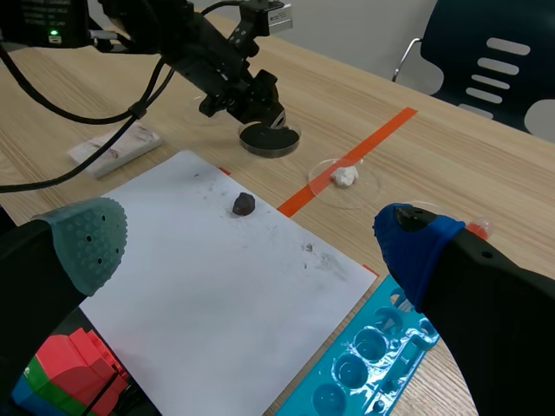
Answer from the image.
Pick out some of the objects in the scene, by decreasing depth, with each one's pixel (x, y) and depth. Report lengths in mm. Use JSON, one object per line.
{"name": "dark blue chair", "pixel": [496, 58], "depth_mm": 1010}
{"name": "petri dish with black material", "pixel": [260, 139], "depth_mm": 486}
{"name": "white rectangular box", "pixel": [138, 140], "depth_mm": 463}
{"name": "clear petri dish", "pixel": [365, 190], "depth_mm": 430}
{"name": "white clay lump", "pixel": [342, 177], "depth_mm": 426}
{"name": "white paper sheet", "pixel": [212, 310], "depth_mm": 312}
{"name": "red plastic block", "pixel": [74, 364], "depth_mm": 236}
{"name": "blue plastic tray", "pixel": [368, 366], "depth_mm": 215}

